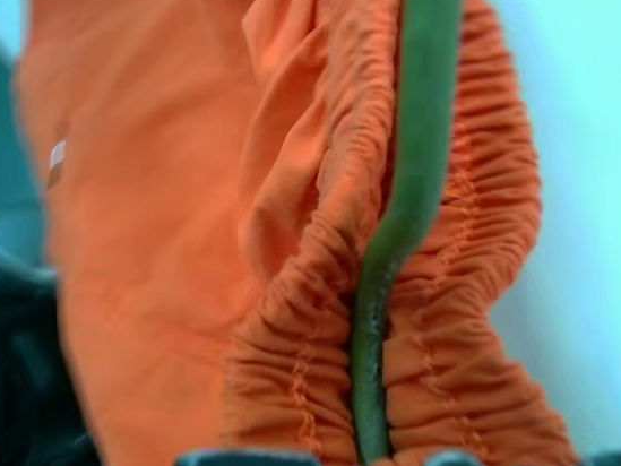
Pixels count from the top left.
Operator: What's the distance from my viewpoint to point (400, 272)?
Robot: The depth is 9.7 centimetres.
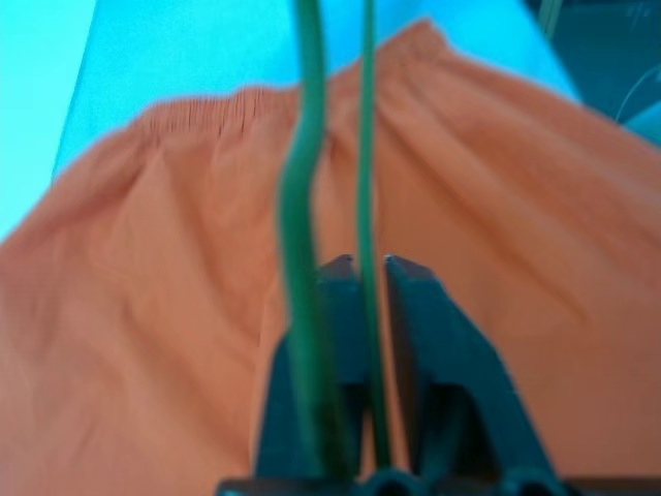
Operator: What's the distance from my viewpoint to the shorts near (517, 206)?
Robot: The depth is 20.1 centimetres.
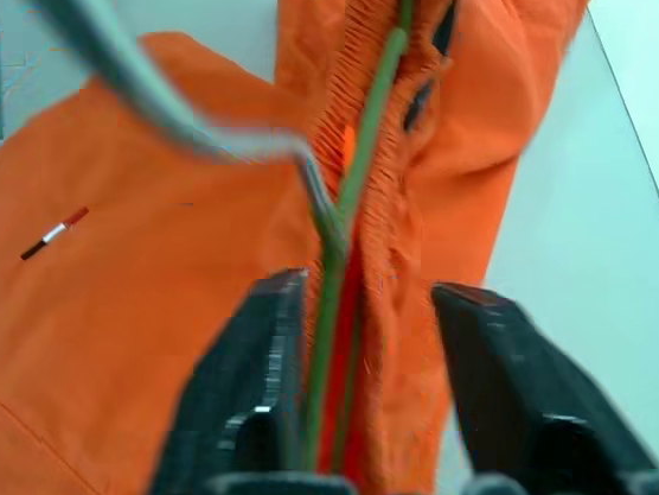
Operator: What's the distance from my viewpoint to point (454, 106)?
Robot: The depth is 22.2 centimetres.
